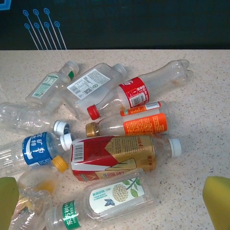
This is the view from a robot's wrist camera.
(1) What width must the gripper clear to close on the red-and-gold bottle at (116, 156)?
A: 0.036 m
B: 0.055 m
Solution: B
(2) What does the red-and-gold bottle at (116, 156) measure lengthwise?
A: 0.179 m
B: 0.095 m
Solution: A
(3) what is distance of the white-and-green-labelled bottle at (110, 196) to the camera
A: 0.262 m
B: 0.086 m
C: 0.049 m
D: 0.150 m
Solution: A
